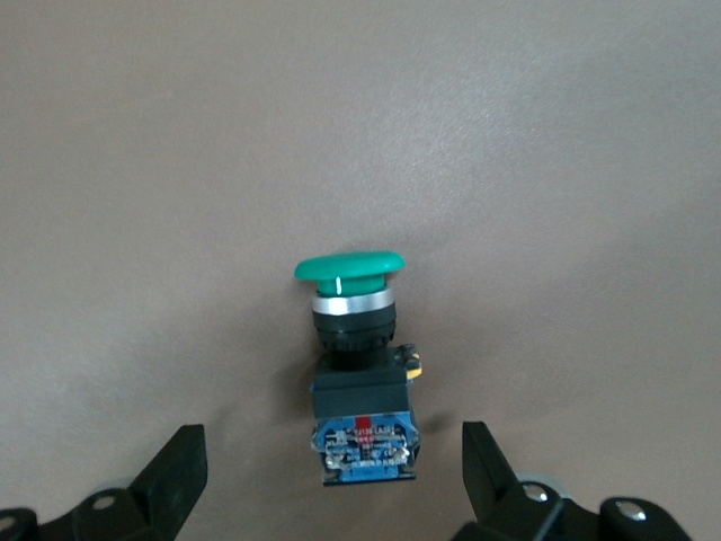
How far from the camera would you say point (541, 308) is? Around 6.7 in.
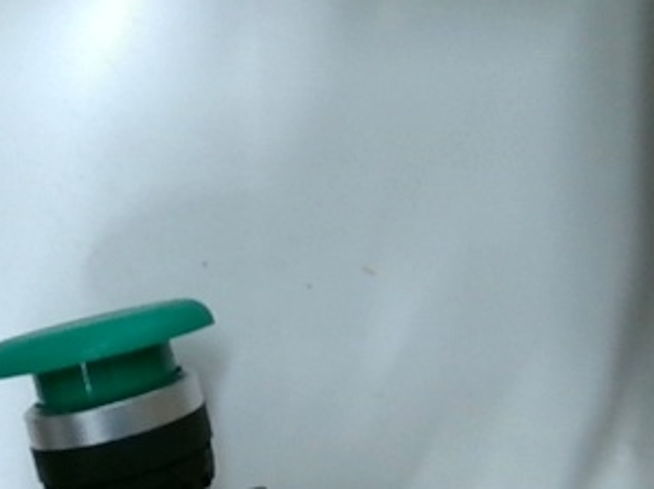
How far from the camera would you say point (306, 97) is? Around 7.0 in.
